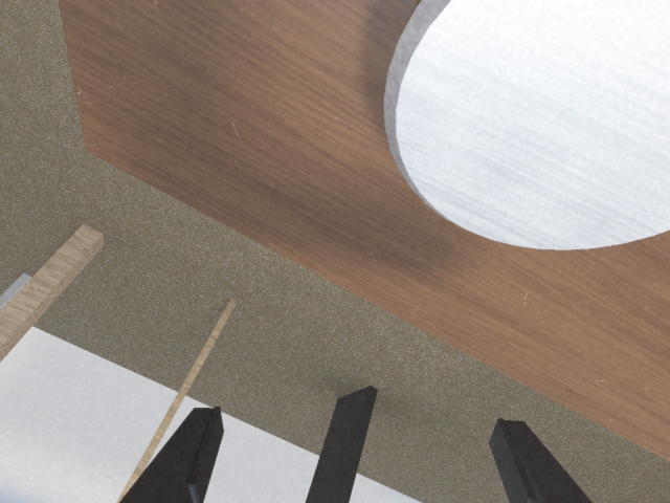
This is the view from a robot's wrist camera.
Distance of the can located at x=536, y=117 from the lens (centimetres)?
8.6
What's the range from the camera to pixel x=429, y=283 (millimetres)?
203
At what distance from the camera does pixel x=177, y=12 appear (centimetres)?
13.2
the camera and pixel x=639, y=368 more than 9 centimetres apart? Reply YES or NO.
YES
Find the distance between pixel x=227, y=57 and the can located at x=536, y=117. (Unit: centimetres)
10.5
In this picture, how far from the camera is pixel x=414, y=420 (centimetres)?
236.8
